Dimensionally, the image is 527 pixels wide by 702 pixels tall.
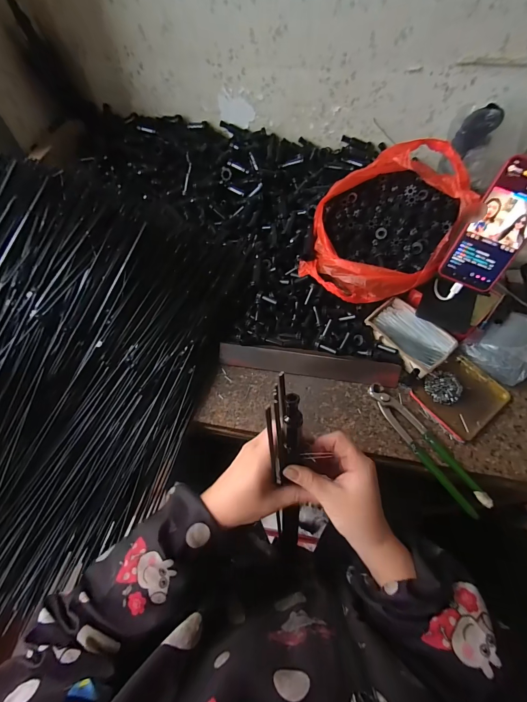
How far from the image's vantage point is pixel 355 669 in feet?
0.719

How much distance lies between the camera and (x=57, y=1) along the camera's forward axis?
0.579 meters

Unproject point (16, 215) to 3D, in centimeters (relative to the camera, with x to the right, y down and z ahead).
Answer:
(-36.9, -20.3, 44.4)

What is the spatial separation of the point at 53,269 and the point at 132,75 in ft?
1.730

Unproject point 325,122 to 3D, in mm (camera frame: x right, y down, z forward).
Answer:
(138, -509, 654)

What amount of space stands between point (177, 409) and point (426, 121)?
757 mm

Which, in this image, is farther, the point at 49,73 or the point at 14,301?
the point at 49,73

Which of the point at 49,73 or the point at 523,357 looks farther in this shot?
the point at 49,73

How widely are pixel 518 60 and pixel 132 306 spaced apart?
2.606ft

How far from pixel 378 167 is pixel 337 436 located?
17.81 inches

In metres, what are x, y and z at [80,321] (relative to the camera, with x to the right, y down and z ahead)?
(-0.265, -0.044, 0.435)

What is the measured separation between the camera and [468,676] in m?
0.234

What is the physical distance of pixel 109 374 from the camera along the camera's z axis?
1.412 ft

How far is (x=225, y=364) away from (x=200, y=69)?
62.2 centimetres

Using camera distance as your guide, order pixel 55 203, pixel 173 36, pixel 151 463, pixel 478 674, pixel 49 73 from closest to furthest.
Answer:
pixel 478 674 < pixel 151 463 < pixel 55 203 < pixel 173 36 < pixel 49 73

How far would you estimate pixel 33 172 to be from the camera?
18.47 inches

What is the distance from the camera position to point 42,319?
1.374ft

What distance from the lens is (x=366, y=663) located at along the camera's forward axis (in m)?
0.225

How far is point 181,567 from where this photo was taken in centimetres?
27.6

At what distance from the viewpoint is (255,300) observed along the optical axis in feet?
1.705

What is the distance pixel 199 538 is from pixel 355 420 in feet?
0.874

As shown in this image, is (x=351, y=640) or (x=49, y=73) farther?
(x=49, y=73)

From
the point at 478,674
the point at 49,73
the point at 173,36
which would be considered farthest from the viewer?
the point at 49,73
